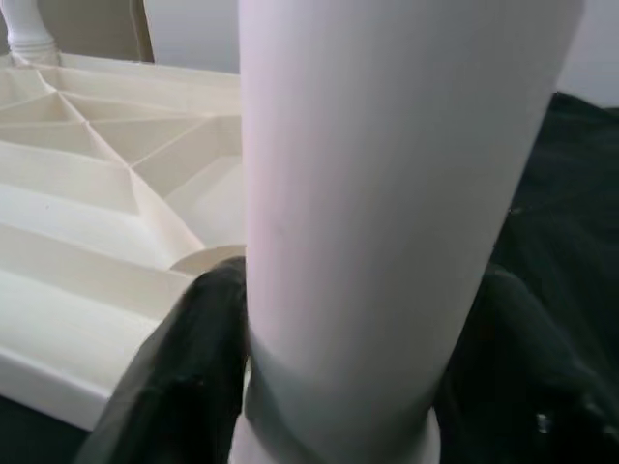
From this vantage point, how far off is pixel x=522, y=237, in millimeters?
229 millimeters
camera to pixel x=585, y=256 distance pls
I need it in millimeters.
213 millimeters
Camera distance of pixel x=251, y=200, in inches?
2.2 inches
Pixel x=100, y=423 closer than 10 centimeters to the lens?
yep
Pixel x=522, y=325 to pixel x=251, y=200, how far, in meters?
0.046 meters
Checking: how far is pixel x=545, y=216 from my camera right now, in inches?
9.7 inches
